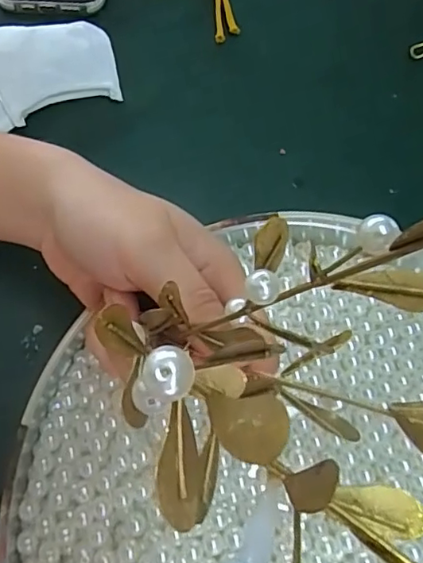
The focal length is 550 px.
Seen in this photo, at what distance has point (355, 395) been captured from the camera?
1.022 ft

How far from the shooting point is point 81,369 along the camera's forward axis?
0.973ft

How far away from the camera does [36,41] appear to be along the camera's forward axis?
33.7 cm

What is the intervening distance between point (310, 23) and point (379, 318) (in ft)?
0.714

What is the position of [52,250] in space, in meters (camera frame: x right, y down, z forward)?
(-0.071, -0.015, 0.242)

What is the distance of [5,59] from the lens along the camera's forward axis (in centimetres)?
33.3

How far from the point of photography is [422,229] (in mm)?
124

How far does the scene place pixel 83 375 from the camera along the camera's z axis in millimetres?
295

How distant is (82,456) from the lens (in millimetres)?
286

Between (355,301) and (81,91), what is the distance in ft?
0.701

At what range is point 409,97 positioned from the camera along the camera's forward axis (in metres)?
0.381

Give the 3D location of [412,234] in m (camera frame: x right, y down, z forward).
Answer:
(0.044, -0.012, 0.126)

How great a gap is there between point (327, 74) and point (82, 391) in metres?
0.263

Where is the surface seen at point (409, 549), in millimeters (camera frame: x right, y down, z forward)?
(89, 118, 294)

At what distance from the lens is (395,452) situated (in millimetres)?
305

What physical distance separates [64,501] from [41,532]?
0.015m
